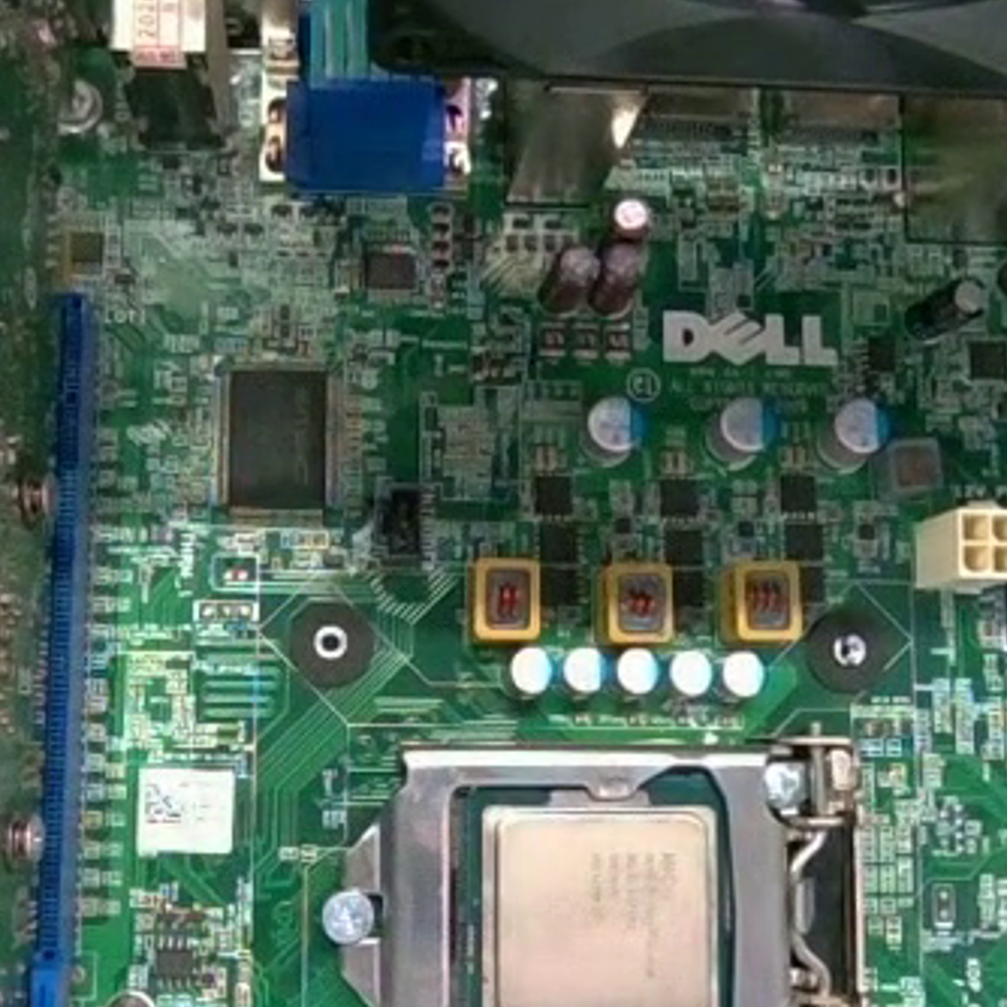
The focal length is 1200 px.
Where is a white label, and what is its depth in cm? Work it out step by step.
Location: (185, 815)
Edges: (137, 811), (233, 811)
Apparent span = 233 - 137 = 96 px
True span ≈ 1.3 cm
Distance from the camera = focal length * true span / apparent span = 1200 * 1.3 / 96 = 16.2 cm
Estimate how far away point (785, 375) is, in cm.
17.8
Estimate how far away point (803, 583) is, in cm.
17.3
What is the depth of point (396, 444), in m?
0.173
